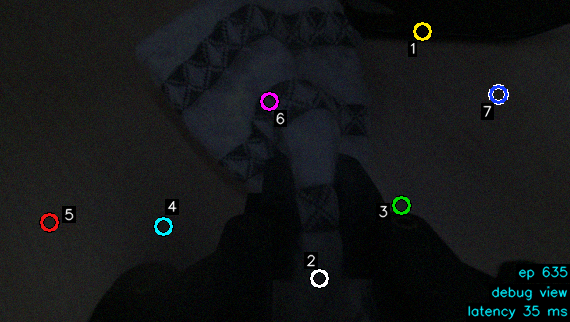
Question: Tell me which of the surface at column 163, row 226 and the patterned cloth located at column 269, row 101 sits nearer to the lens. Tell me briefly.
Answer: the patterned cloth located at column 269, row 101

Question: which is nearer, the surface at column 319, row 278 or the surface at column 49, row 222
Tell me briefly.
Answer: the surface at column 319, row 278

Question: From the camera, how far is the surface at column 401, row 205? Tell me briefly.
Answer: The depth is 0.121 meters.

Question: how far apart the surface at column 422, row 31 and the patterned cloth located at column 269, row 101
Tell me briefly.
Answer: The distance is about 0.096 meters.

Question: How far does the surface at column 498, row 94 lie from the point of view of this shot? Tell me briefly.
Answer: Estimated at 0.130 meters.

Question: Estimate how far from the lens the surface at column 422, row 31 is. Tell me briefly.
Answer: 0.135 meters.

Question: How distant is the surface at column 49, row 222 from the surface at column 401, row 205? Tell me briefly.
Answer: The distance is about 0.152 meters.

